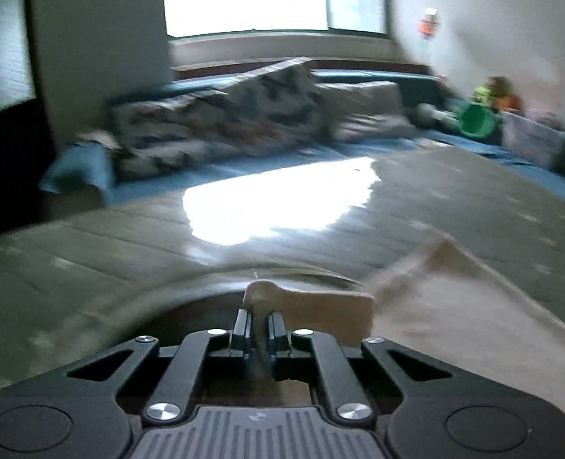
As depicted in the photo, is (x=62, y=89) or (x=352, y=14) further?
(x=352, y=14)

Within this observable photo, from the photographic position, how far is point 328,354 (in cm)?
8.8

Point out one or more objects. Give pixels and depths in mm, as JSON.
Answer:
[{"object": "cream garment", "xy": [425, 307], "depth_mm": 239}, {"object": "quilted grey table cover", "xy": [82, 253], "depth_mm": 317}]

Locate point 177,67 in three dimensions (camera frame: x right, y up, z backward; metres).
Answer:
(-0.741, 1.179, -2.081)

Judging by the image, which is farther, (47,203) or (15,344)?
(47,203)

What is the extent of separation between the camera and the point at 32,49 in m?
1.220

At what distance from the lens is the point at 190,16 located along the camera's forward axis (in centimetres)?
206.6

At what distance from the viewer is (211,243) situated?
1.089ft

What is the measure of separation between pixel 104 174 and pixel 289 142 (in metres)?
0.953

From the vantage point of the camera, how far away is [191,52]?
6.877 ft

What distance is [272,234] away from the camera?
343mm

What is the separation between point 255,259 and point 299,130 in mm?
1556

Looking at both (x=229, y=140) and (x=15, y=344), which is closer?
(x=15, y=344)

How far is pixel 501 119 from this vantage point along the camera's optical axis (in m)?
1.672

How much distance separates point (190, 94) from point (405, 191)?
1.464m

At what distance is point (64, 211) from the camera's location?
0.963 metres

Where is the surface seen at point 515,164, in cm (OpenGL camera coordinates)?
(129.3, 36.5, -145.0)

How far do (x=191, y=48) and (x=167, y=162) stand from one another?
1.241m
